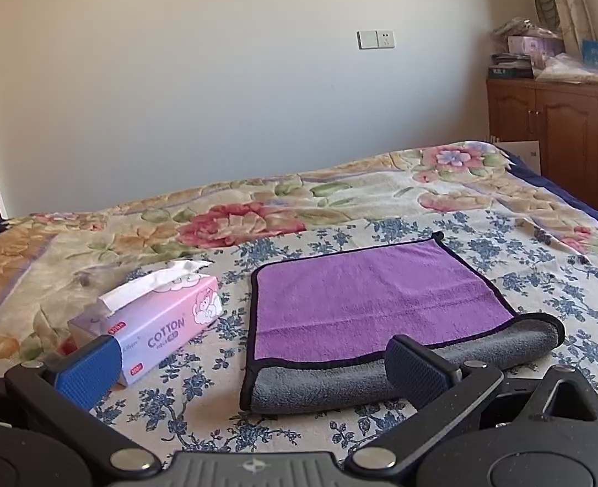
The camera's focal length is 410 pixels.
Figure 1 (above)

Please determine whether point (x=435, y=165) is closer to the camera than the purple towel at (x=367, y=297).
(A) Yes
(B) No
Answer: (B) No
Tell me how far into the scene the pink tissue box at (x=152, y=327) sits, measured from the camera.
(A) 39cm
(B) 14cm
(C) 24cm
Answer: (A) 39cm
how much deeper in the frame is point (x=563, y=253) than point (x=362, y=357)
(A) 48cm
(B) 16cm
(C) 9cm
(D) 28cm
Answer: (B) 16cm
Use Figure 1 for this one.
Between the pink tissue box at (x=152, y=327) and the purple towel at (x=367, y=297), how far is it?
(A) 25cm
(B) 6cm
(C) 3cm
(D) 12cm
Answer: (A) 25cm
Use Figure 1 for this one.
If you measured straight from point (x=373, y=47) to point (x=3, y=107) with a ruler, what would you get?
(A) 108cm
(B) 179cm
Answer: (B) 179cm
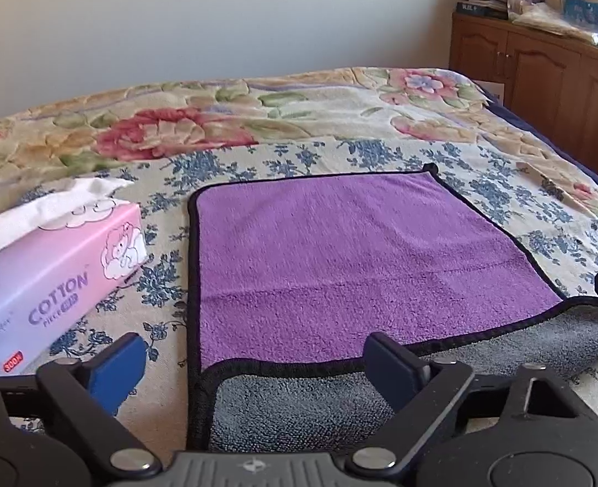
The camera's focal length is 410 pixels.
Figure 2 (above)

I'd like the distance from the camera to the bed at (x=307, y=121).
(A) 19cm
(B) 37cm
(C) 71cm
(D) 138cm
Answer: (C) 71cm
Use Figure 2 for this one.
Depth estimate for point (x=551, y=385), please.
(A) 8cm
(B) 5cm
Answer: (A) 8cm
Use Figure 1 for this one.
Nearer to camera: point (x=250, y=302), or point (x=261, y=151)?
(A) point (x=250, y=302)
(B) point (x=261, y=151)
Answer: (A) point (x=250, y=302)
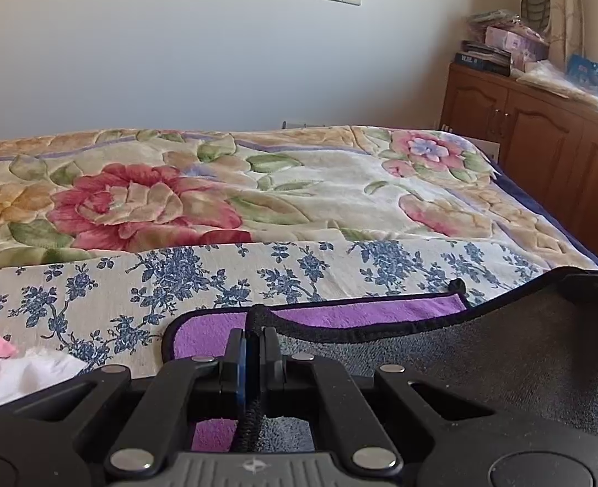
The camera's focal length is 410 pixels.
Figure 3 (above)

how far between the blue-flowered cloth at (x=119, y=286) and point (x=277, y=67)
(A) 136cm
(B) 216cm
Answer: (A) 136cm
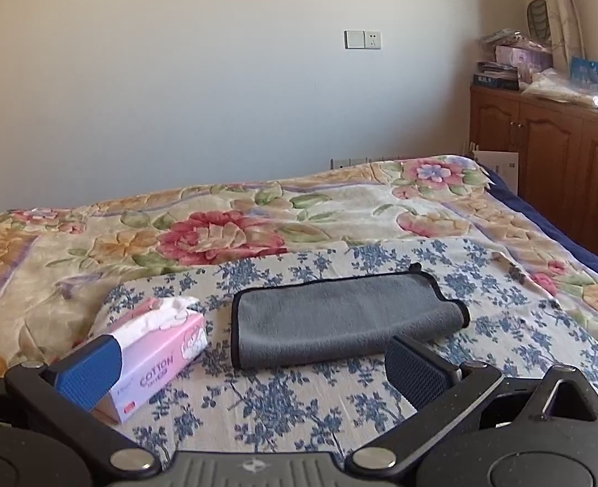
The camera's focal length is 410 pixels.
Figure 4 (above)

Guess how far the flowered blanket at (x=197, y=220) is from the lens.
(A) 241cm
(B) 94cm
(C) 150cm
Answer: (B) 94cm
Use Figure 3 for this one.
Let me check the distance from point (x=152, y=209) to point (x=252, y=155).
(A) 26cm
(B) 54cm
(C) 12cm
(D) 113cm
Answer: (A) 26cm
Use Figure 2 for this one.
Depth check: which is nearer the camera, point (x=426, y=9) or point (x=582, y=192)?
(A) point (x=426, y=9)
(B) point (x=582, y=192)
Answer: (B) point (x=582, y=192)
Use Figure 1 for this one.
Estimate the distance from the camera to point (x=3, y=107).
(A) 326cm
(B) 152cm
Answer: (B) 152cm
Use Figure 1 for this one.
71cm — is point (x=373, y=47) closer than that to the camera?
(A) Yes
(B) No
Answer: (B) No
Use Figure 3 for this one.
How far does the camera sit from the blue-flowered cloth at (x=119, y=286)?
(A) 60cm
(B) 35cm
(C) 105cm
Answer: (B) 35cm
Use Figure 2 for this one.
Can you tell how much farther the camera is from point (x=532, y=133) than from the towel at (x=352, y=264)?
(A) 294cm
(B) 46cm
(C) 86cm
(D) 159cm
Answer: (B) 46cm
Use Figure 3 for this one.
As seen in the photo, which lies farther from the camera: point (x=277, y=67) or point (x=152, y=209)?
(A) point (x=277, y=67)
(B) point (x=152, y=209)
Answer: (A) point (x=277, y=67)
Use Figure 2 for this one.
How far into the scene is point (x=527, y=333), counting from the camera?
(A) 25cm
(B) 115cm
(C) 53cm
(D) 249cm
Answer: (A) 25cm
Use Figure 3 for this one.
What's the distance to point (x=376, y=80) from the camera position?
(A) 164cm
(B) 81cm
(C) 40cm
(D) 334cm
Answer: (A) 164cm
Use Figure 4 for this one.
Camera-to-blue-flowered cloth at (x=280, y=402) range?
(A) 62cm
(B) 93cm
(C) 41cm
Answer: (C) 41cm
